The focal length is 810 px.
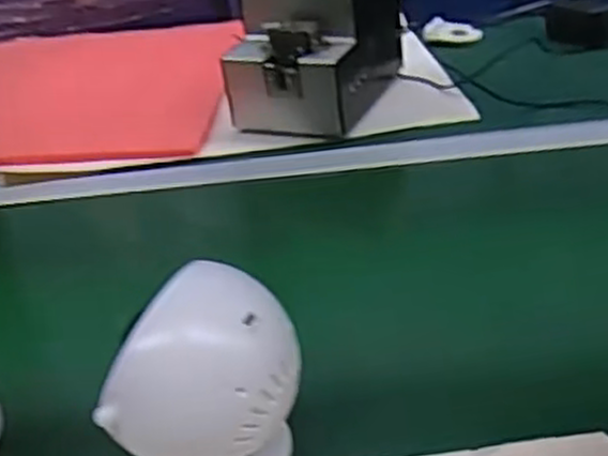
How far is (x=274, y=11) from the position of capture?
0.825 metres

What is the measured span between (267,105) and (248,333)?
1.512 feet

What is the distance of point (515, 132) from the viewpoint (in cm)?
83.1

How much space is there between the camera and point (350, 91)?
2.684ft

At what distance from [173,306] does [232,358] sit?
1.47 inches

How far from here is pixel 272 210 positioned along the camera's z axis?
4.176ft

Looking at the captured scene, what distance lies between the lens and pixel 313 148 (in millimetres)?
838

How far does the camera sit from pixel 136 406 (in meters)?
0.386

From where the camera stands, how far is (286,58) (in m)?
0.794

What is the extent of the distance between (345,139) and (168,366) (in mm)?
486

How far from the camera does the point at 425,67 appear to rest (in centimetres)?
93.2

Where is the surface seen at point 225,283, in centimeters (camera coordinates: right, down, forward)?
(-3.9, 2.8, 40.0)

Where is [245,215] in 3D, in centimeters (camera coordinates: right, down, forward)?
(-9.1, -1.6, 128.6)

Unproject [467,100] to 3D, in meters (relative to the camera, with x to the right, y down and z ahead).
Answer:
(0.170, -0.130, 0.857)

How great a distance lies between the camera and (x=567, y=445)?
0.429m
